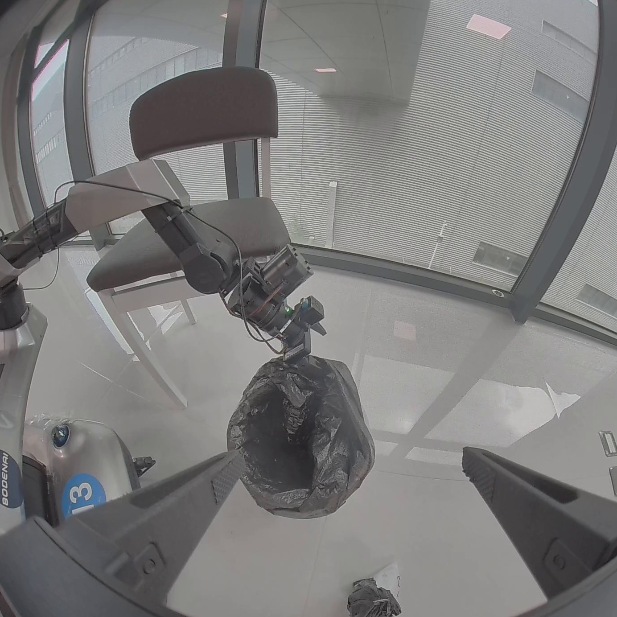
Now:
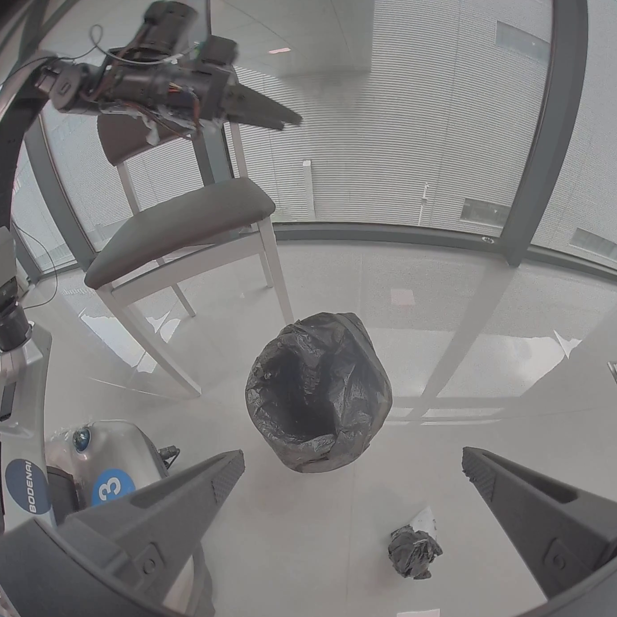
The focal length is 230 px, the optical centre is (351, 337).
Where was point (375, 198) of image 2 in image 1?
[393, 233]
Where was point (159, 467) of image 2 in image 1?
[132, 478]
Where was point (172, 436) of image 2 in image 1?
[150, 446]
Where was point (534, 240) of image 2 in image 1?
[544, 298]
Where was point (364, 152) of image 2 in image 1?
[388, 186]
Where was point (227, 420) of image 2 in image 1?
[208, 439]
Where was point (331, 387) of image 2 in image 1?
[314, 437]
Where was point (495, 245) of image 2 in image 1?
[505, 300]
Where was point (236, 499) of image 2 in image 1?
hidden
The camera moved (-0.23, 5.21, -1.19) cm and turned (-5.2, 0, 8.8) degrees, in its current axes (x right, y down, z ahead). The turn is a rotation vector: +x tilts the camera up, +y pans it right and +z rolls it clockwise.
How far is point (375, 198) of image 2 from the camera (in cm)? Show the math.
Match in image 1: (393, 233)
Lens distortion: too large to triangulate
Depth ≈ 101.4 cm
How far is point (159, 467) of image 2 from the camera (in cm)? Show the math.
Match in image 1: (132, 478)
Lens distortion: too large to triangulate
Depth ≈ 29.8 cm
